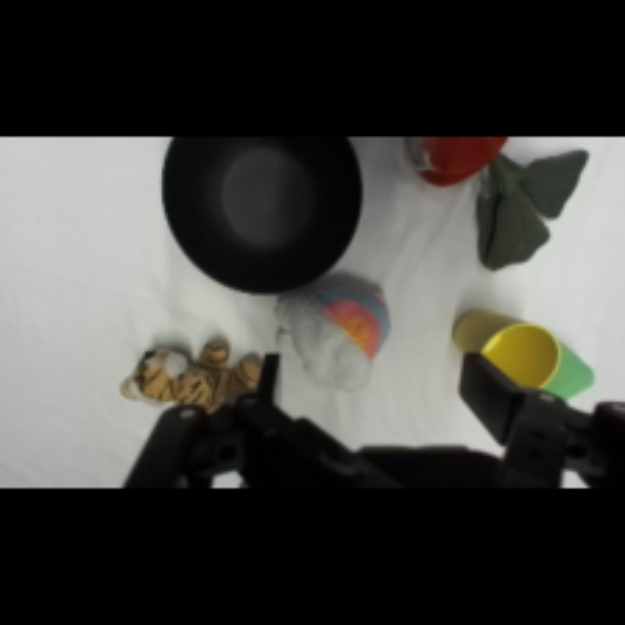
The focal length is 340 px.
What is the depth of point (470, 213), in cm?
36.3
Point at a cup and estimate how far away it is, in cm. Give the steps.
Position in the image: (528, 355)
Edges: (465, 317), (584, 388)
Span in the image = sqrt((584 - 465)^2 + (388 - 317)^2) = 139 px
Real span ≈ 16.1 cm
Depth = focal length * real span / span in the image = 340 * 16.1 / 139 = 39.4 cm
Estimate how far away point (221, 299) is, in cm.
38.8
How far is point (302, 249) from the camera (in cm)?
35.1
